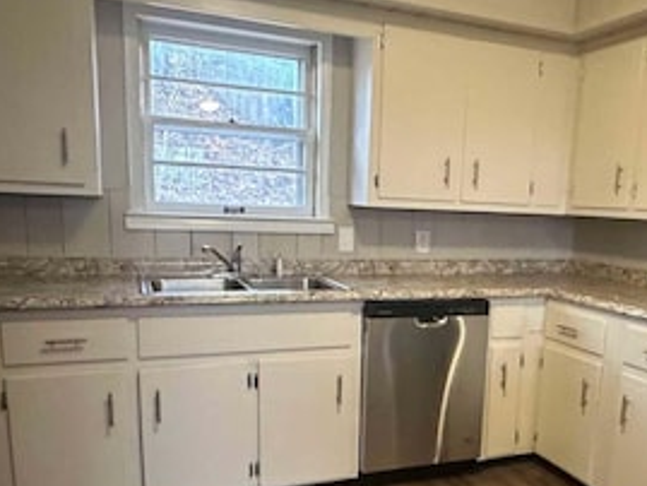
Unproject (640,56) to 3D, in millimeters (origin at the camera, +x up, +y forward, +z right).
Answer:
(871, 2994, 1516)

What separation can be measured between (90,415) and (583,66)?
292cm

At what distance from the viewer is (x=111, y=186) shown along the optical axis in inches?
121

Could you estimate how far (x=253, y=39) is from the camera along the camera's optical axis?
130 inches

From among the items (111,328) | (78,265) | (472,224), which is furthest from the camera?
(472,224)

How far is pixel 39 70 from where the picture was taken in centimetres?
270

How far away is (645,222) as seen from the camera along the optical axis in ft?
10.7

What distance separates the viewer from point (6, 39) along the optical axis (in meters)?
2.67

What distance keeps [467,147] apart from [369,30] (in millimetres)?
731

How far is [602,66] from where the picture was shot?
327cm

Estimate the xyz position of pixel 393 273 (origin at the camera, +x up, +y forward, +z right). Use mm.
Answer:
(-177, 3497, 402)

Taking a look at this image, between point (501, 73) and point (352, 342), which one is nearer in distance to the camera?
point (352, 342)

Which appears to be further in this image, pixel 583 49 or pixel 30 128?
pixel 583 49

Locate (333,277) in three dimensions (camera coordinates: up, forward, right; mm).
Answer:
(-192, 3296, 73)

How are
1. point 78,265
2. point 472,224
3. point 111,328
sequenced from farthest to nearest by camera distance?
1. point 472,224
2. point 78,265
3. point 111,328

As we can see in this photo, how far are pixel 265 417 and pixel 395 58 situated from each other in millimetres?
1768

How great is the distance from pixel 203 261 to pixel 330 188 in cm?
73

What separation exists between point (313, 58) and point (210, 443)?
1929 mm

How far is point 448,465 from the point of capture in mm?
2999

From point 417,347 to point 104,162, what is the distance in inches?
63.4

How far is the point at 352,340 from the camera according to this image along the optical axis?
2825 millimetres

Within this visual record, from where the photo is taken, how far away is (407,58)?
3.19 m

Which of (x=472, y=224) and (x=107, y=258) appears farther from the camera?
(x=472, y=224)
